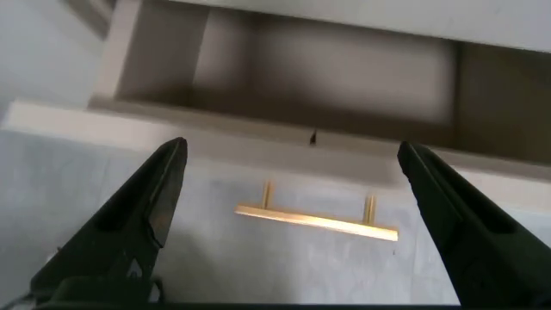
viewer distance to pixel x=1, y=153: 719 millimeters.
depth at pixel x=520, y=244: 72 millimeters.
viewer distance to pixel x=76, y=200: 702 millimeters.
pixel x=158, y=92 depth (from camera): 279 millimeters.
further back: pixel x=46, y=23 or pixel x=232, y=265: Pixel x=232, y=265.
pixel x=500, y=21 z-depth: 152 millimeters.
